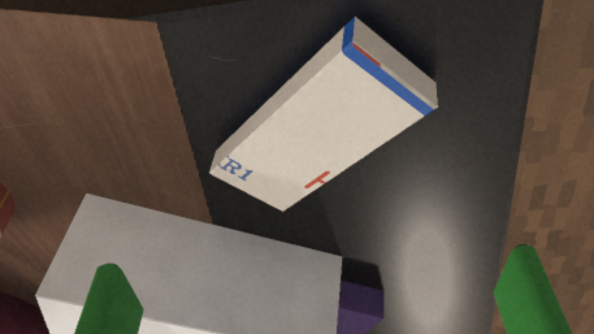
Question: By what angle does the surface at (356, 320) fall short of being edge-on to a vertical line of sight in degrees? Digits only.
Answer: 90

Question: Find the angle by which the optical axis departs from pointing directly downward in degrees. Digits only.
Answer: 51

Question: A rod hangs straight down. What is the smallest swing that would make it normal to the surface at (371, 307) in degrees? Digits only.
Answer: 89

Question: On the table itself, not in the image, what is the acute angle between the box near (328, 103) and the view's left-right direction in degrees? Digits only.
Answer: 53

